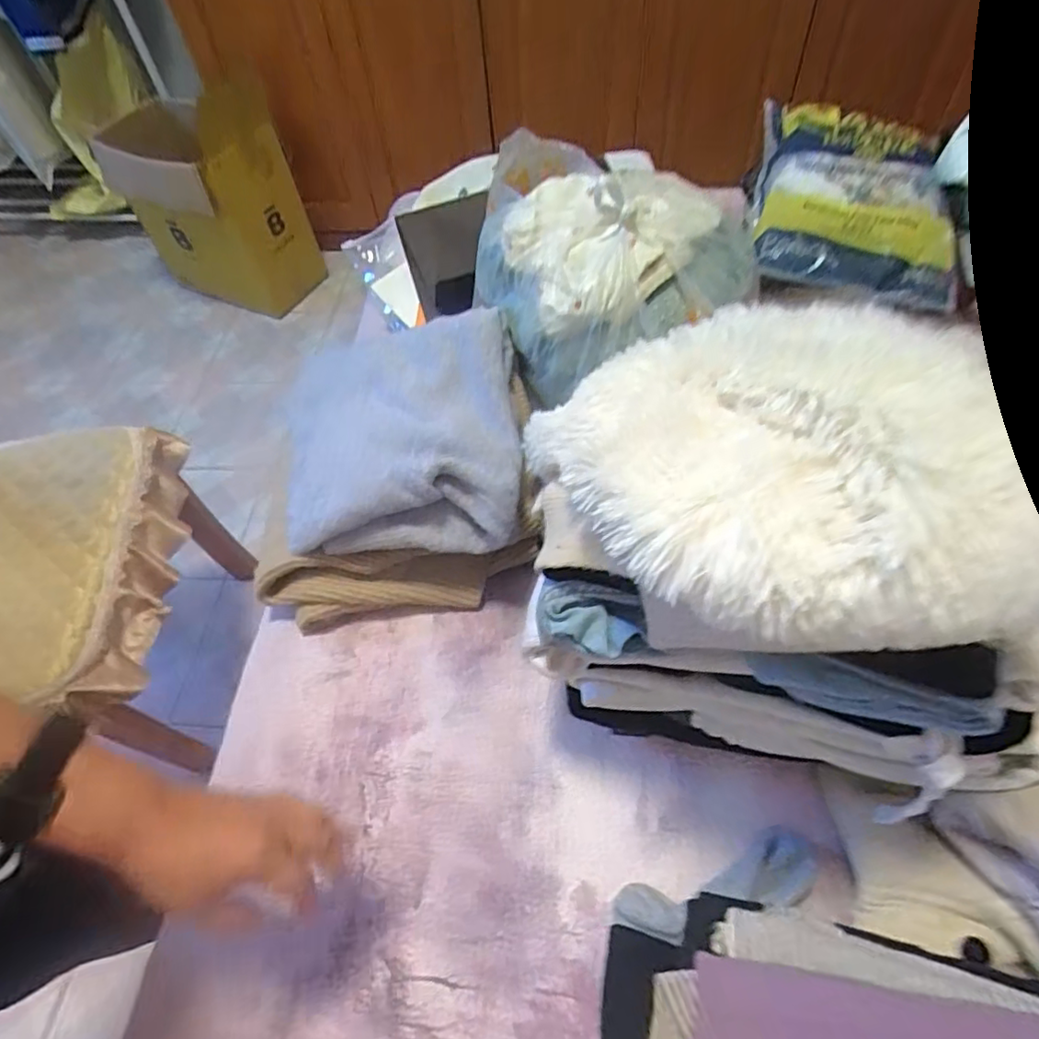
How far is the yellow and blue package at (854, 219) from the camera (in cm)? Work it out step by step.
Edges: (857, 111), (857, 296)
Actual size ≈ 26.1 cm
Size in the image = 296 − 111 = 185 px
Focal length ≈ 610 px
Depth = focal length × actual size / size in the image = 610 × 26.1 / 185 = 86.1 cm
